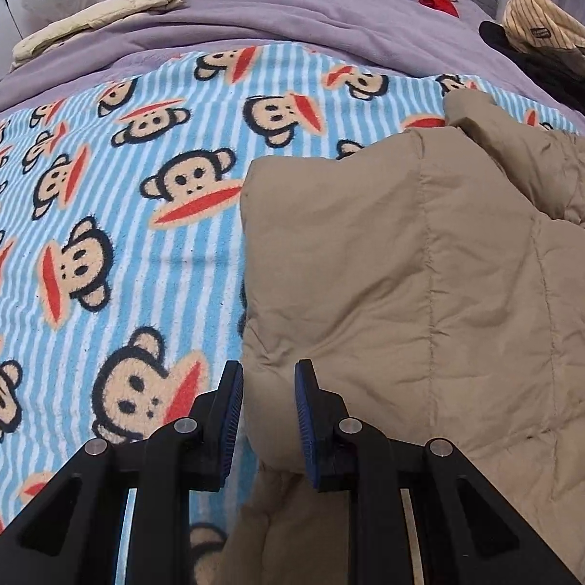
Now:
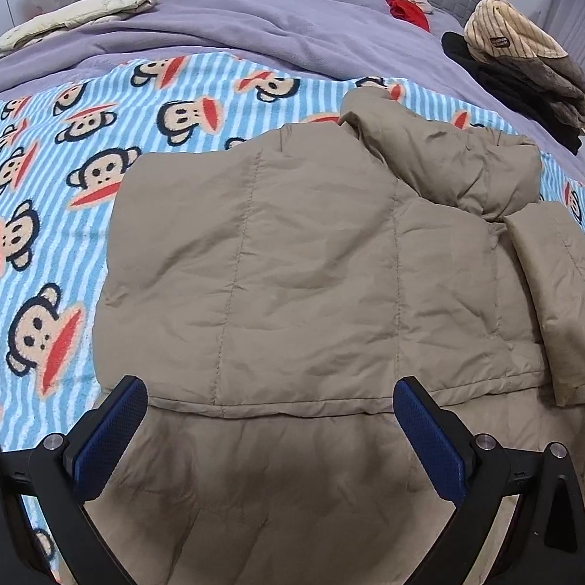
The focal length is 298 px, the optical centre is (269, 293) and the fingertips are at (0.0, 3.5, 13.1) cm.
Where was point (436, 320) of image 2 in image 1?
[573, 341]
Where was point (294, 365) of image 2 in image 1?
[494, 410]
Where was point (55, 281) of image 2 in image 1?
[151, 324]
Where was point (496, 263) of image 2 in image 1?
out of view
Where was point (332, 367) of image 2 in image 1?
[520, 403]
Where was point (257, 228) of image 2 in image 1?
[442, 259]
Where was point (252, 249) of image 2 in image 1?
[442, 286]
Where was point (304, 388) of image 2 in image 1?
[501, 428]
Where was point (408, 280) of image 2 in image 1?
[555, 305]
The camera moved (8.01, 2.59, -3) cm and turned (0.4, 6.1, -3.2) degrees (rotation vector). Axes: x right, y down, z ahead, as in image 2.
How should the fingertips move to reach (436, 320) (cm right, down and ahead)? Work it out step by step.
In image 1: (573, 341)
Lens distortion: too large to triangulate
Depth ≈ 15.7 cm
Right of the camera ≈ 9.9 cm
Down from the camera ≈ 1.6 cm
From the fingertips = (right, down, depth) − fingertips = (9.9, 1.6, 15.7) − (0.0, 3.5, 13.1) = (9.9, -1.9, 2.6) cm
Would the fingertips close on that exact spot? no
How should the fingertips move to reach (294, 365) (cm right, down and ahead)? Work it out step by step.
In image 1: (494, 410)
Lens distortion: too large to triangulate
Depth ≈ 14.6 cm
Right of the camera ≈ 1.3 cm
Down from the camera ≈ 3.7 cm
From the fingertips = (right, down, depth) − fingertips = (1.3, 3.7, 14.6) − (0.0, 3.5, 13.1) = (1.3, 0.2, 1.5) cm
Would the fingertips close on that exact spot? maybe
